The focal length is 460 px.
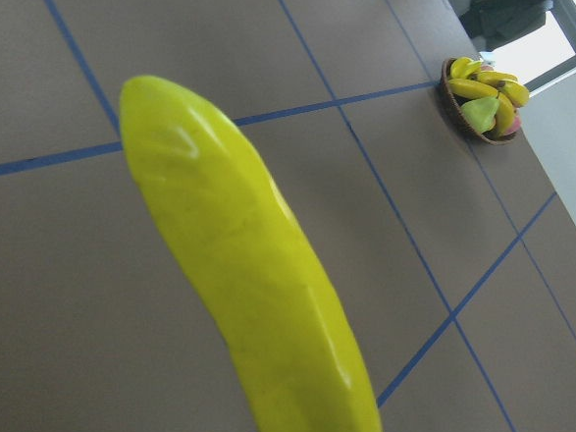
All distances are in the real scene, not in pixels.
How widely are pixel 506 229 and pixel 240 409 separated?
78.1 centimetres

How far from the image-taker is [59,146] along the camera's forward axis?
434mm

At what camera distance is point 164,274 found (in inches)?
17.89

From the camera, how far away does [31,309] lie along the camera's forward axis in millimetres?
370

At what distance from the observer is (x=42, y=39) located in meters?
0.46

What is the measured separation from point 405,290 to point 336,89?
0.35 meters

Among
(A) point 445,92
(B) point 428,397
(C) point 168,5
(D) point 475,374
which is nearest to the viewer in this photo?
(C) point 168,5

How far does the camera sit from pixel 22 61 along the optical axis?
0.44 metres

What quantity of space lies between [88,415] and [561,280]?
1.10 m

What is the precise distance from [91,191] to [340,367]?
36.8cm

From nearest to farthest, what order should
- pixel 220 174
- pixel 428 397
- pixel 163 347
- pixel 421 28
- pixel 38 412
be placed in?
pixel 220 174 → pixel 38 412 → pixel 163 347 → pixel 428 397 → pixel 421 28

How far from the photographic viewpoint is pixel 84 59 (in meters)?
0.49

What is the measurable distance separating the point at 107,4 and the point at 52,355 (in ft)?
1.30

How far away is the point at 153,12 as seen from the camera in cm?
57.3

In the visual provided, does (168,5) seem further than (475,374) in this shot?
No

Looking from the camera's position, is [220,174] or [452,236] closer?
[220,174]

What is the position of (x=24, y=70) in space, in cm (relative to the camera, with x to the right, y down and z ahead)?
(-25.4, -14.0, 43.9)

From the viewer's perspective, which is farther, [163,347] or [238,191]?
[163,347]

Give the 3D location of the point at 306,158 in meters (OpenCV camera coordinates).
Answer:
(0.027, -0.083, 0.658)

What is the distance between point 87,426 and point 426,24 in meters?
1.15

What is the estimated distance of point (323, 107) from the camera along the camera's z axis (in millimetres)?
731

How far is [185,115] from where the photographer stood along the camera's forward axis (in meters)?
0.15

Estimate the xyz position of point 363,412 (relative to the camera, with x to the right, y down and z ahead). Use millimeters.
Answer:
(23, 61, 141)
